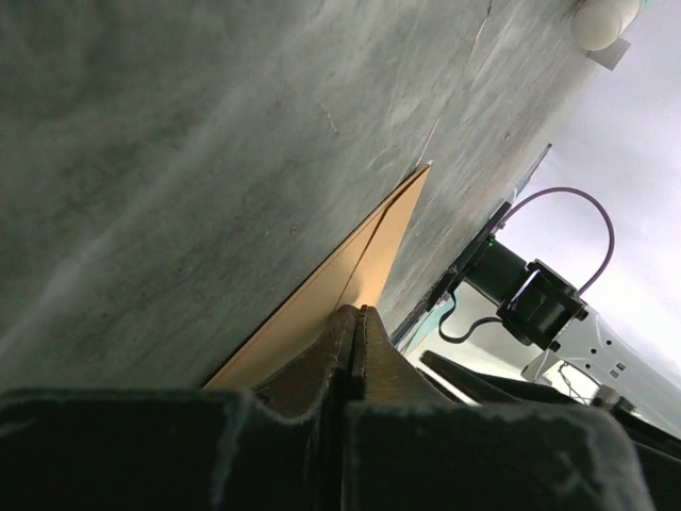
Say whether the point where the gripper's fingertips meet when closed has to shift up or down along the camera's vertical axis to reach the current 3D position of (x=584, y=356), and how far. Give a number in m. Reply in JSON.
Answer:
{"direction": "down", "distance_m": 0.092}

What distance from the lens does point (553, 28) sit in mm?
150

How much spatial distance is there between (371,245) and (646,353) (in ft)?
2.963

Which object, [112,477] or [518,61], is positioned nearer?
[112,477]

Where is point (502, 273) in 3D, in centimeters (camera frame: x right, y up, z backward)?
(19.7, -2.1, -54.3)

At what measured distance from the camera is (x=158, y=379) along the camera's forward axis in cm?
7.1

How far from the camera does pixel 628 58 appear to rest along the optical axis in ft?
1.986

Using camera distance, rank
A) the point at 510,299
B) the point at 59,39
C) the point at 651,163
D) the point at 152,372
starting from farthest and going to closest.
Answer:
the point at 651,163 > the point at 510,299 > the point at 152,372 > the point at 59,39

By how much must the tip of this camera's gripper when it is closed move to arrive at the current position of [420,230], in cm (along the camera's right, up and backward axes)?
(2.7, 2.9, -3.6)

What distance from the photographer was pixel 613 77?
24.69 inches

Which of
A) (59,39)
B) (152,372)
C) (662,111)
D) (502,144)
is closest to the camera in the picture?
(59,39)

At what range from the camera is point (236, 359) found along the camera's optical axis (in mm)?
90

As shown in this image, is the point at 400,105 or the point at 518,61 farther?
the point at 518,61

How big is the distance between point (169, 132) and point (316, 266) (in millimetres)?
61

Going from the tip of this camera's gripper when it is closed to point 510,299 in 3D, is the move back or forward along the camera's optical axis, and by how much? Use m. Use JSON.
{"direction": "forward", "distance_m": 0.391}

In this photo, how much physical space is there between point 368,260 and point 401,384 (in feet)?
0.186

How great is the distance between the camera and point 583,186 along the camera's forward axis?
729 mm

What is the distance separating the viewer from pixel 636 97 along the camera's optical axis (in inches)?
24.46

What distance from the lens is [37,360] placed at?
0.153 feet

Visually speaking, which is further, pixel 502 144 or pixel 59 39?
pixel 502 144

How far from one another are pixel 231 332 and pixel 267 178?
0.035m

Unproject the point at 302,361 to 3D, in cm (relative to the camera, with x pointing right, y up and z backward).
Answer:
(-0.8, -2.2, -9.6)

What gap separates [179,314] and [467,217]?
27.8cm

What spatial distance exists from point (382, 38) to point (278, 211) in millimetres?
28

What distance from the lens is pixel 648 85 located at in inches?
23.84

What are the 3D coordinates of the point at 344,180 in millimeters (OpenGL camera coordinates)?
(1, 13, -82)

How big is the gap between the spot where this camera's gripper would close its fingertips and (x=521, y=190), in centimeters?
73.3
